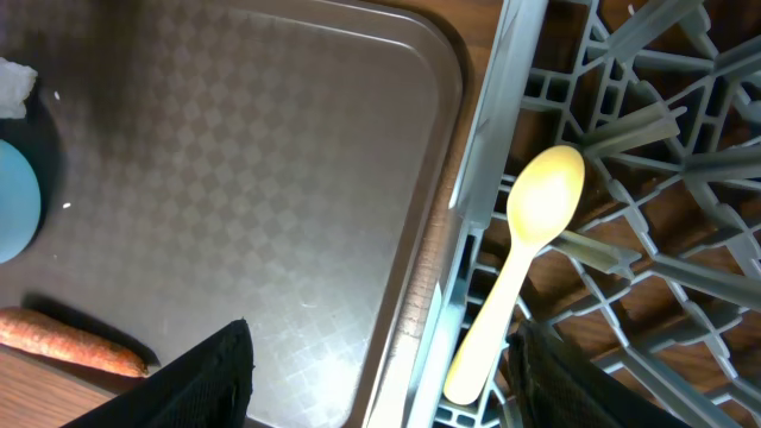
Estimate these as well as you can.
### side-to-side offset of the carrot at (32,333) from fingertips
Left 24.8 cm

### In gripper coordinates, how is the pale yellow spoon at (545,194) offset from the fingertips?
Right 8.2 cm, then up 0.1 cm, then forward 10.4 cm

### From the fingertips, how far forward (along the gripper axis) is the light blue cup?
Around 18.7 cm

### What's the approach distance from the fingertips to the carrot?
Around 14.0 cm

### Sideways, where's the light blue cup compared to the fingertips?
Left 26.2 cm

